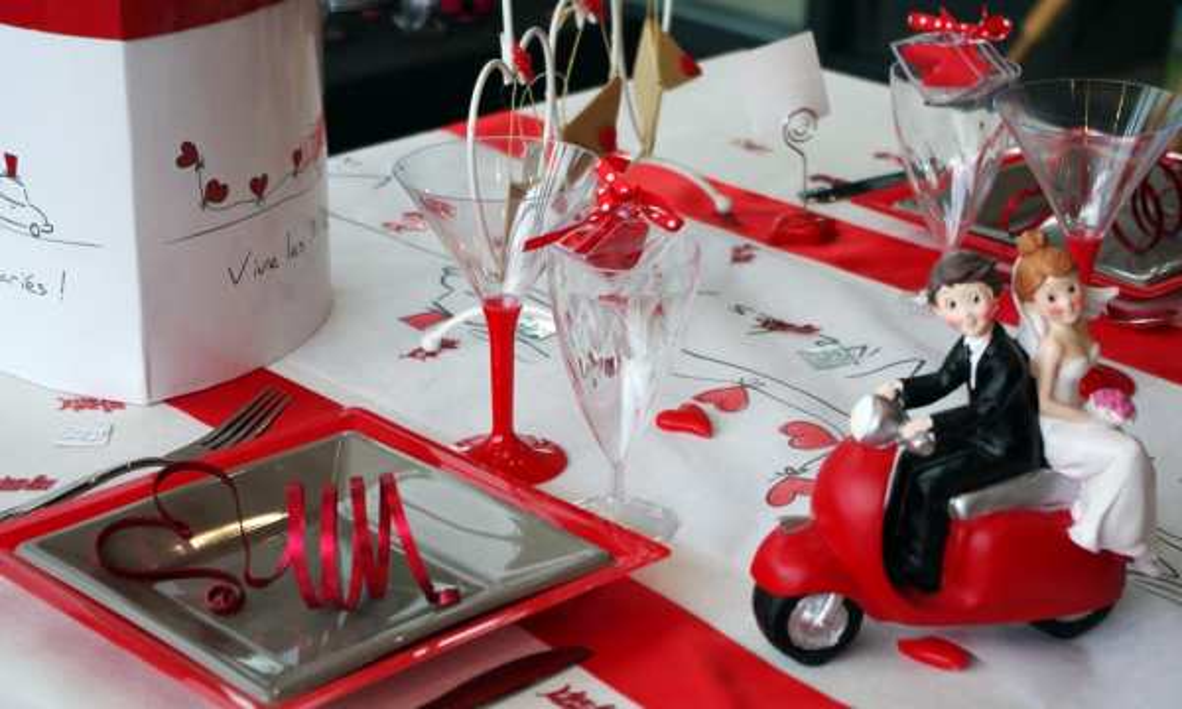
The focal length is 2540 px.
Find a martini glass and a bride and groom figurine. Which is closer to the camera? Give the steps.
Martini glass: at (497, 255), depth ≈ 120.9 cm
Bride and groom figurine: at (1015, 412), depth ≈ 105.7 cm
Compare the depths: 105.7 < 120.9
Answer: bride and groom figurine
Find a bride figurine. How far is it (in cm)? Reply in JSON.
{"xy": [1076, 420], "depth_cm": 105.9}
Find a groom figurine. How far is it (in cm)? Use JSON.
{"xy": [960, 430], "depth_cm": 105.8}
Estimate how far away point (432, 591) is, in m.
1.097
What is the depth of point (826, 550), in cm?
107.0
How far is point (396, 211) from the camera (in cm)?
163.2
